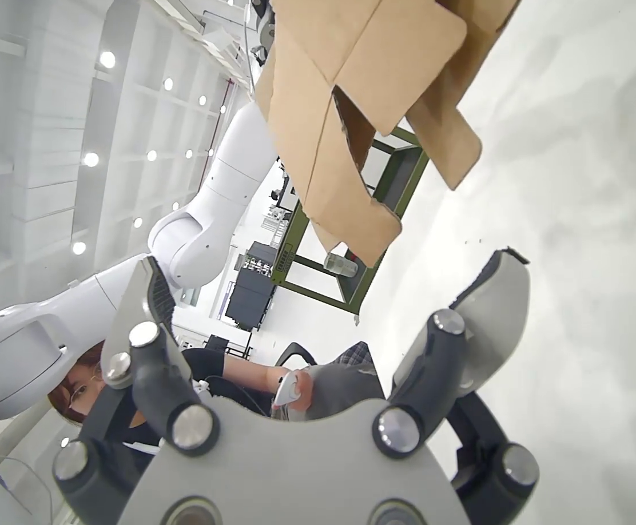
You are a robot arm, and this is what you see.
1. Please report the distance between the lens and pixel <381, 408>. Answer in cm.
About 7 centimetres
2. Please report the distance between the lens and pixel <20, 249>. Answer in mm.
About 3180 millimetres
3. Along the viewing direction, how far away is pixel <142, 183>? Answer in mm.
About 4764 millimetres
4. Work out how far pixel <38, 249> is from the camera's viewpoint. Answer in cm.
About 341 centimetres
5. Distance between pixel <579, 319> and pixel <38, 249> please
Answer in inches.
About 204 inches
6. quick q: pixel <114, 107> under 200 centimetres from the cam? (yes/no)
No
